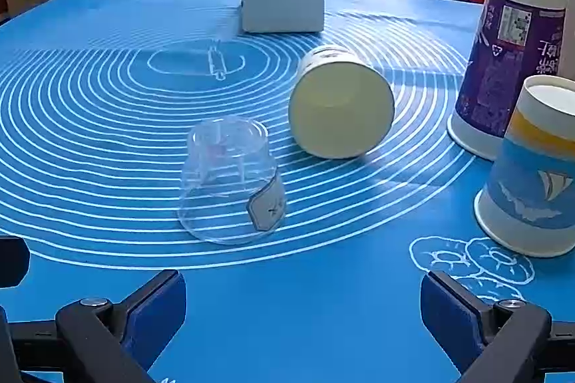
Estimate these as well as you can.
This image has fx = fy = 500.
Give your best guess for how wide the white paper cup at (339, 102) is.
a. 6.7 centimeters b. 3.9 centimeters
a. 6.7 centimeters
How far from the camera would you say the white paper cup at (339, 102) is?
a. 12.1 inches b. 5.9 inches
a. 12.1 inches
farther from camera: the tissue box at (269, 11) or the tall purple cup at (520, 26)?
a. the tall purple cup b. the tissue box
b. the tissue box
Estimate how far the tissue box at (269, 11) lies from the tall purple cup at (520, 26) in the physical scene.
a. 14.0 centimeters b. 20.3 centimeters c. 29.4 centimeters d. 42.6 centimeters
c. 29.4 centimeters
